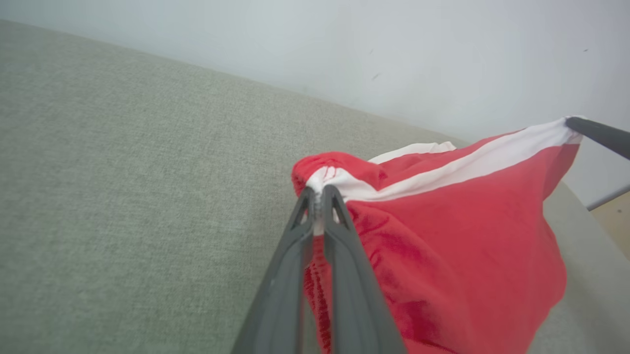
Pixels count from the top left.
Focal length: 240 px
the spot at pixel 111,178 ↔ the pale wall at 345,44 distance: 38.4 cm
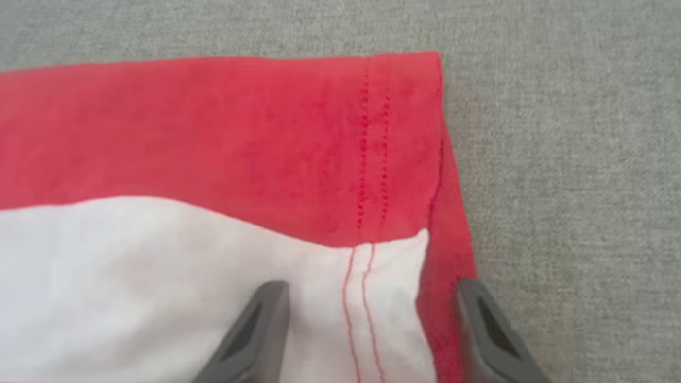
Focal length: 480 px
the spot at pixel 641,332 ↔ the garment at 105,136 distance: 14.3 cm
